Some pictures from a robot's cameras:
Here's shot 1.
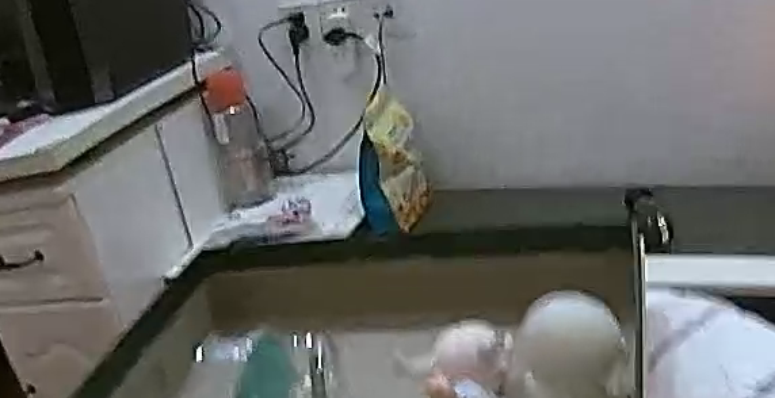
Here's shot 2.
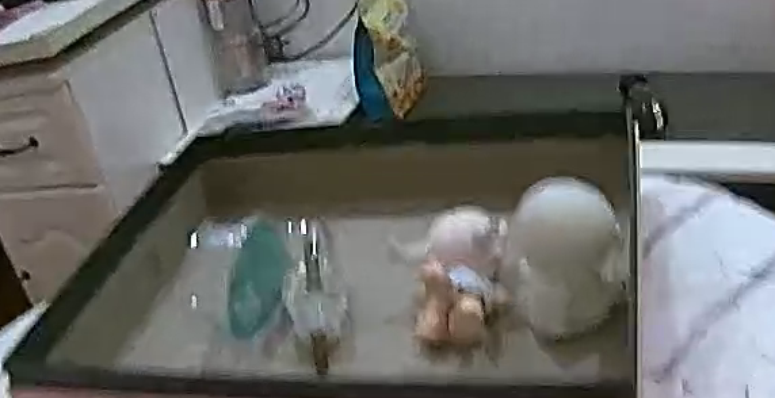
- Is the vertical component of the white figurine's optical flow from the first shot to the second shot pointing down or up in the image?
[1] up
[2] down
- 1
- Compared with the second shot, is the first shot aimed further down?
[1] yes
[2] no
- 2
